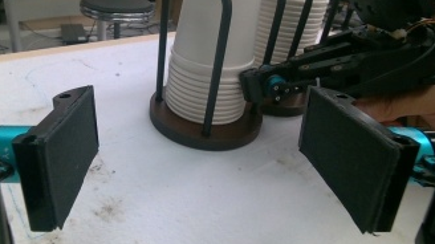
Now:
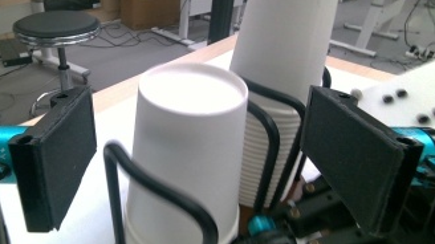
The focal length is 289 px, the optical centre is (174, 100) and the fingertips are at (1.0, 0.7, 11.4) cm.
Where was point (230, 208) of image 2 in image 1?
[246, 53]
